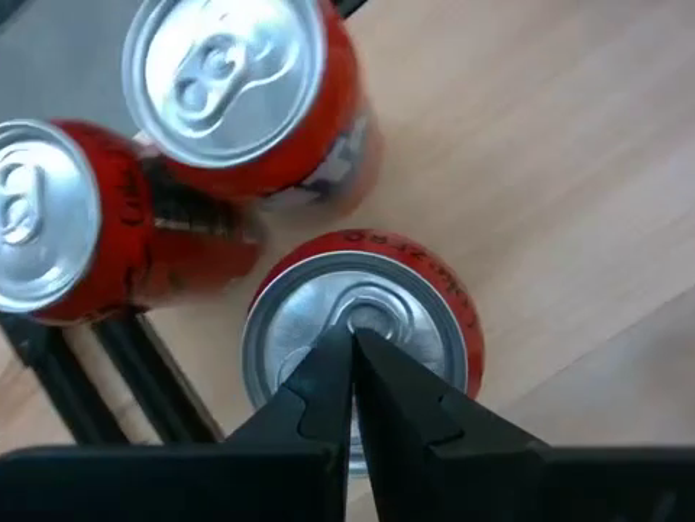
1. Range to the surface at [639, 184] (centimetres)?
21 cm from the camera.
2. what is distance of the surface at [388, 192] to the camera
In centimetres, please.
It's roughly 23 cm from the lens.
3. Give me the depth of the surface at [76, 244]. In centimetres, please.
Around 12 cm.
4. dist the surface at [549, 155] to the surface at [84, 219] (centimetres)?
Close to 19 cm.
5. Nearer to camera: the surface at [84, 219], or the surface at [549, 155]?
The surface at [84, 219] is closer to the camera.
6. How far does the camera sit from the surface at [175, 92] (centimetres)?
Roughly 11 cm.
